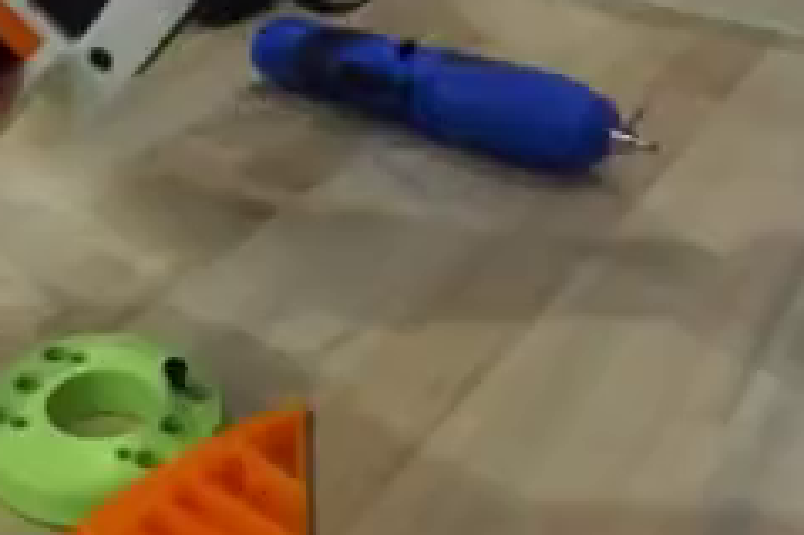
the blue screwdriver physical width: 42 mm
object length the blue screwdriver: 222 mm
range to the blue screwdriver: 610 mm
